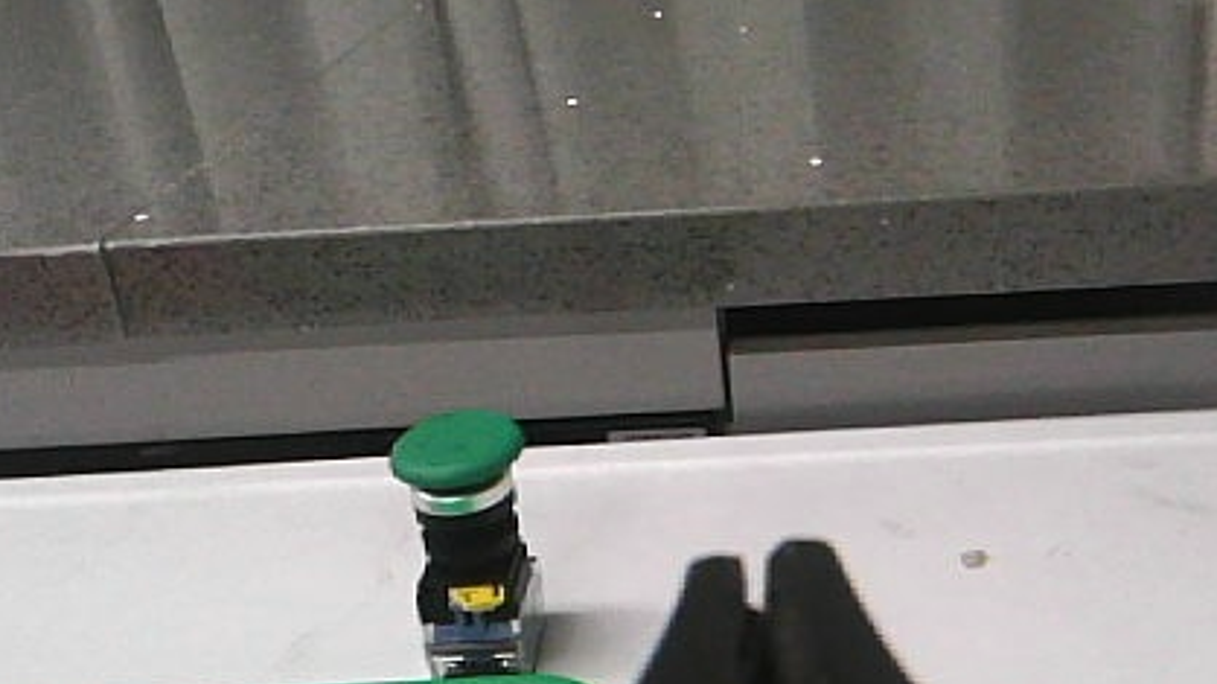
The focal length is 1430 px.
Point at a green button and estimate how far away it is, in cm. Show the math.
Pixel: (449, 452)
Endpoints: (391, 452), (519, 452)
Apparent span = 519 - 391 = 128 px
True span ~ 3.7 cm
Distance = focal length * true span / apparent span = 1430 * 3.7 / 128 = 41.3 cm
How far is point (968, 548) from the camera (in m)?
0.48
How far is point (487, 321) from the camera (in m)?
0.55
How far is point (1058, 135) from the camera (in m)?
0.57
